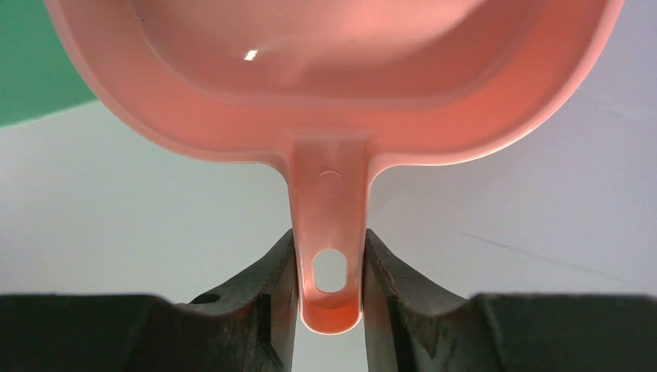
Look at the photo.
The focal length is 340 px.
- What's the actual width across the dustpan handle? Reply in plain English.
- Something like 0.024 meters.
